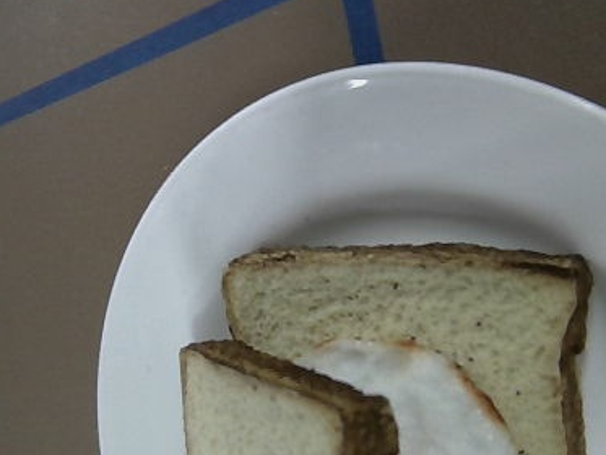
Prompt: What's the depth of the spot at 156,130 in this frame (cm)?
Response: 29.1

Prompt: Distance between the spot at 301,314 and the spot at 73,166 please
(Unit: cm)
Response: 14.2

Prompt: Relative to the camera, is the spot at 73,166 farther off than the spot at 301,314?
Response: Yes.

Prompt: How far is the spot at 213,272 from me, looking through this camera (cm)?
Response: 25.4

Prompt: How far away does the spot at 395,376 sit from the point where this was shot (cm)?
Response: 20.8

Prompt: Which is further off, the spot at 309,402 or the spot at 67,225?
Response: spot at 67,225

